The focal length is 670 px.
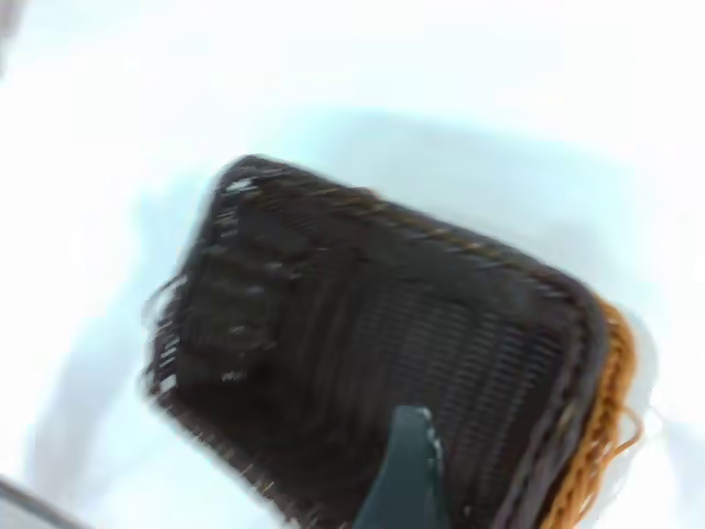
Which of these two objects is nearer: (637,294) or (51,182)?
(637,294)

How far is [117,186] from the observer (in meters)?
0.70

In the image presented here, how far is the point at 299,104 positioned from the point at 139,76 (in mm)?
215

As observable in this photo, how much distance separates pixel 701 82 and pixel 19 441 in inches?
27.76

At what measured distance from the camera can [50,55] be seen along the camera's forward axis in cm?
79.2

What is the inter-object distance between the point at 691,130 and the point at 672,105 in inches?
0.88

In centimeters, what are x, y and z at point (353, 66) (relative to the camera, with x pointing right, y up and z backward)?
(0.5, 17.6, -58.0)

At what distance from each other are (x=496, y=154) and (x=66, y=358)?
0.48 m

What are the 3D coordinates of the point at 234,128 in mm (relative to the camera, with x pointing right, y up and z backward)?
(-107, 135, -637)

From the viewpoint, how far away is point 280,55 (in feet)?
2.04

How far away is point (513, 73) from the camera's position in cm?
50.8

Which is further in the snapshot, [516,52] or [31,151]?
[31,151]

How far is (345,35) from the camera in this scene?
0.59 meters

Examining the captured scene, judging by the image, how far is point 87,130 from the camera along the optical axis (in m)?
0.74

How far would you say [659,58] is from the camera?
47.6 centimetres

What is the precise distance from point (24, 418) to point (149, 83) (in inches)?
14.74

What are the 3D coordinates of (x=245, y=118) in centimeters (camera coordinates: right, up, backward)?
(-9.6, 14.3, -63.2)

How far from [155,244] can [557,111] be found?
39.2cm

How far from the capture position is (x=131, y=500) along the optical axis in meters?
0.62

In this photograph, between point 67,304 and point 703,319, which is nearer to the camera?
point 703,319

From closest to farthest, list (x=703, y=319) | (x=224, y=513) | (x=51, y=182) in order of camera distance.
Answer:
(x=703, y=319)
(x=224, y=513)
(x=51, y=182)

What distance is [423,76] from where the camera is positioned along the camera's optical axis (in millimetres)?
544

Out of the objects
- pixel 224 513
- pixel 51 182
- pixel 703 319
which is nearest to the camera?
pixel 703 319
